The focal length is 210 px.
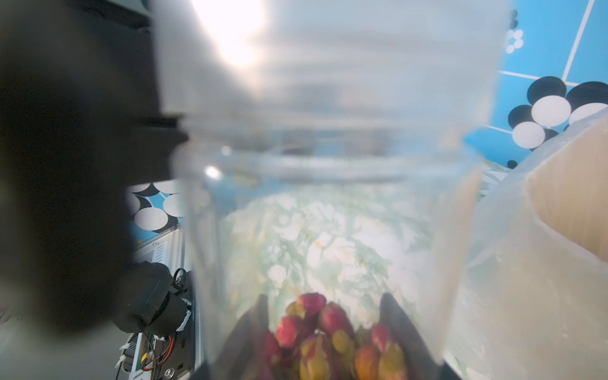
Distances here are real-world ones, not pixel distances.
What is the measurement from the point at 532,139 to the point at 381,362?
568 mm

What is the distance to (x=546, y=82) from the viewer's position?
0.38 m

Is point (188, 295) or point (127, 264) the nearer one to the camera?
point (127, 264)

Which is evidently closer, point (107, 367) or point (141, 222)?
point (107, 367)

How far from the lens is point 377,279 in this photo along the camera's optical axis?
1.234 ft

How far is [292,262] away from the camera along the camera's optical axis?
398 mm

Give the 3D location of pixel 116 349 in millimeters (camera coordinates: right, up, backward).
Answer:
(-386, -294, -409)

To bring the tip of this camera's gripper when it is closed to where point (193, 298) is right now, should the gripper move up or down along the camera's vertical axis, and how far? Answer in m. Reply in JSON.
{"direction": "down", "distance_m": 0.175}

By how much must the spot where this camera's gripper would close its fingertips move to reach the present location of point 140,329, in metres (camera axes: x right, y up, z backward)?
(-0.304, -0.180, -0.270)

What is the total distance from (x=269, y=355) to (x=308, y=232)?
0.30m

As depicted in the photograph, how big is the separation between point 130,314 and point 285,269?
0.25 metres

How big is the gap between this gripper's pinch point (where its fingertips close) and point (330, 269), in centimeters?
31.0

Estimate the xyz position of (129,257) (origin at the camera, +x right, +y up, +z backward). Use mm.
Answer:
(-55, -20, -63)

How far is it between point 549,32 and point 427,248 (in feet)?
1.28

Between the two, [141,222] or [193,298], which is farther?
[141,222]

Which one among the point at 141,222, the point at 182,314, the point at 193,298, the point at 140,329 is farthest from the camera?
the point at 141,222

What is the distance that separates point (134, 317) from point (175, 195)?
333mm

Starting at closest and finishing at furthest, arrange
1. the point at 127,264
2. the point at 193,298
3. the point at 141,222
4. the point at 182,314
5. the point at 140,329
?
the point at 127,264 → the point at 140,329 → the point at 182,314 → the point at 193,298 → the point at 141,222

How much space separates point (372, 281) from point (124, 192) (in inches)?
15.06

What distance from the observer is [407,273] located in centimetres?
37.0

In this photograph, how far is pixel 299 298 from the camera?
35.3cm

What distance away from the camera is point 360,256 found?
400 millimetres

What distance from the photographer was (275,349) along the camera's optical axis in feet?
0.22

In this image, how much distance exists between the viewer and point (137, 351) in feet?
1.30

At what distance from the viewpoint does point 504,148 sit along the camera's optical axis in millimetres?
486

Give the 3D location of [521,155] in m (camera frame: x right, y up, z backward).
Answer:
(0.449, 0.063, -0.464)

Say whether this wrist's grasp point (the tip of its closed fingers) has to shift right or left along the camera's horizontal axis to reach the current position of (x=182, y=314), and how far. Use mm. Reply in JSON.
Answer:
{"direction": "left", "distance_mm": 261}
